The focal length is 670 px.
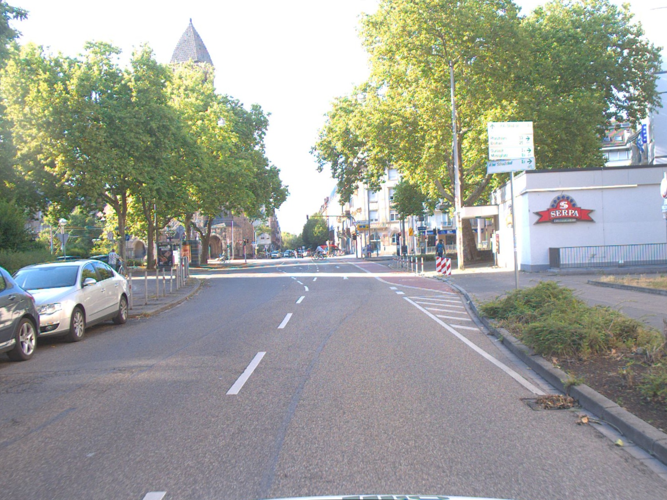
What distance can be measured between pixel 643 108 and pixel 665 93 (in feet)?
19.2

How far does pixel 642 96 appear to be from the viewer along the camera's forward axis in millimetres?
41574

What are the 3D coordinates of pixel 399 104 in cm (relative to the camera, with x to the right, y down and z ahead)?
(385, -809, 3917)

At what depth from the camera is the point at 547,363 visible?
8.21 meters

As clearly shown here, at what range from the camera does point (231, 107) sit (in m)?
79.2

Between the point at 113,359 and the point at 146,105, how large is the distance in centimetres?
4632

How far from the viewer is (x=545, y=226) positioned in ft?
99.6

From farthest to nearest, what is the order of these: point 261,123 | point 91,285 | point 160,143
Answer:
point 261,123 → point 160,143 → point 91,285

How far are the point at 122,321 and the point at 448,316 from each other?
7.26 m

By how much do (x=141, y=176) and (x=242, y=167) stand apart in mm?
13547

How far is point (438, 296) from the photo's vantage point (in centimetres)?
2148

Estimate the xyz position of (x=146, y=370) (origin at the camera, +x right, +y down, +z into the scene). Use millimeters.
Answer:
(-2463, 1522, 9022)

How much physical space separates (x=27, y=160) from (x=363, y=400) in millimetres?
47640

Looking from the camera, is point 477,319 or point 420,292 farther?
point 420,292

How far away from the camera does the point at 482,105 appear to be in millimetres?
38505

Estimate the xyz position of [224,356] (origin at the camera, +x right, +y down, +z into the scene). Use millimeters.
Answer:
(-1608, 1499, 10064)

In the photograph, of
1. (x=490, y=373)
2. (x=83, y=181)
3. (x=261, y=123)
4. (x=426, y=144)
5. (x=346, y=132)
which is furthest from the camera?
(x=261, y=123)

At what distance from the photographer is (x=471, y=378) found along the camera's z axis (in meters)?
8.01

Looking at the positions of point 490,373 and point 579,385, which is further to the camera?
point 490,373

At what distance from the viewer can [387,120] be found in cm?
3859

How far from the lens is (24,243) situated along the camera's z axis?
95.2 ft

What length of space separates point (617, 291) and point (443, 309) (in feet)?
17.8

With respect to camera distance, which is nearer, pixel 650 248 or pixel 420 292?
pixel 420 292
